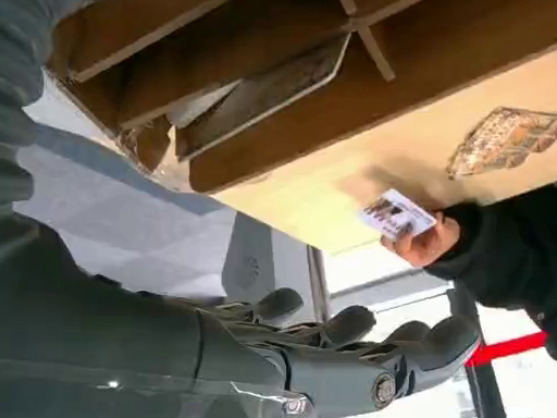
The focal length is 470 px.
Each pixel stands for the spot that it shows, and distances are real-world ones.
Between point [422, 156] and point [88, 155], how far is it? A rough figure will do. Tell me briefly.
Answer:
approx 149 cm
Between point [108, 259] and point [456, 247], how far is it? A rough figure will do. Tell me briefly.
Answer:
approx 229 cm
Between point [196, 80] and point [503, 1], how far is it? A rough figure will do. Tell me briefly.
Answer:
approx 11 cm
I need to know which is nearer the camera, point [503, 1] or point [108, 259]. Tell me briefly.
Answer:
I'd say point [503, 1].
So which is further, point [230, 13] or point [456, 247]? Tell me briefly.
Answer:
Point [456, 247].
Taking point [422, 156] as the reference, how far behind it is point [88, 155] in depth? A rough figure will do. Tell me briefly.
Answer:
Point [88, 155] sits 126 cm further back.
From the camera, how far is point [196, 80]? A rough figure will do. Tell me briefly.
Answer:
18 cm from the camera.
